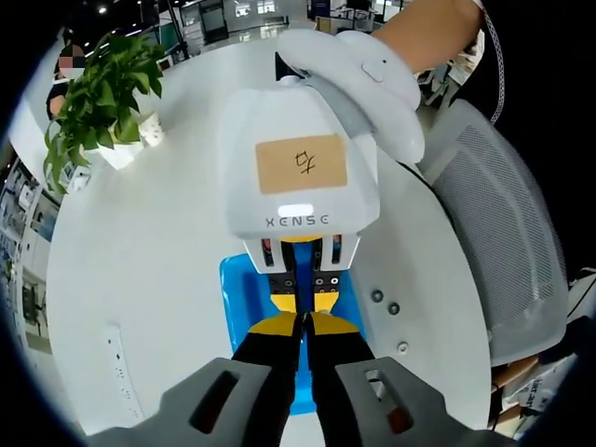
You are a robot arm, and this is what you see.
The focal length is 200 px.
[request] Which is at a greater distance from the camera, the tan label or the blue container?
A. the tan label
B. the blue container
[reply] B
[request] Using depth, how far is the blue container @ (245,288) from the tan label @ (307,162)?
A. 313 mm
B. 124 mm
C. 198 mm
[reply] C
